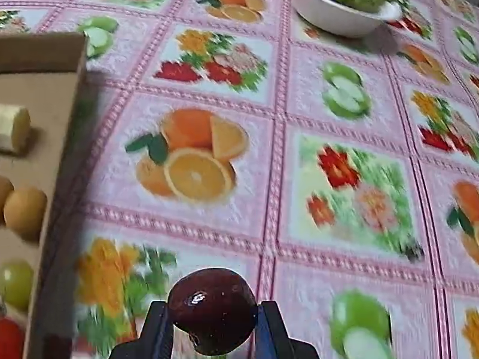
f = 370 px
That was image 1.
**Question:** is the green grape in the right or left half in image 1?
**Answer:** Left

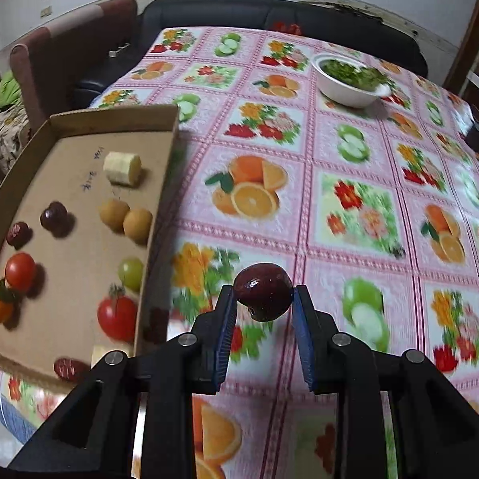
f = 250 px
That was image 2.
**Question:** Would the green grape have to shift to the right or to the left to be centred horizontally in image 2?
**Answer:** Right

